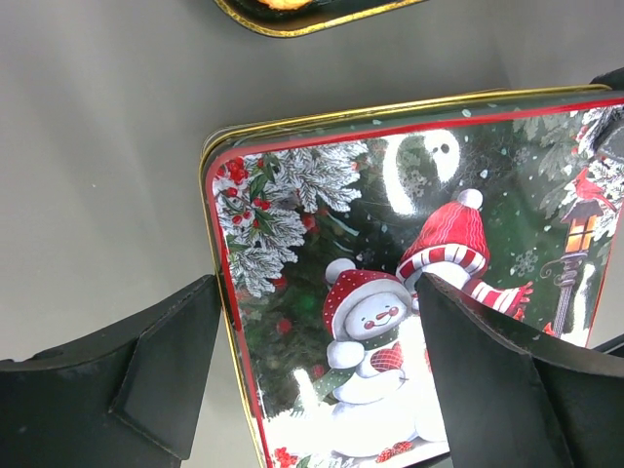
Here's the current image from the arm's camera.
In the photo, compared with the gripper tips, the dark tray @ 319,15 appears higher.
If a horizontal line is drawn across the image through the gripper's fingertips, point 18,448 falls below it.
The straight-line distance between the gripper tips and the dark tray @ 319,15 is 0.11 m.
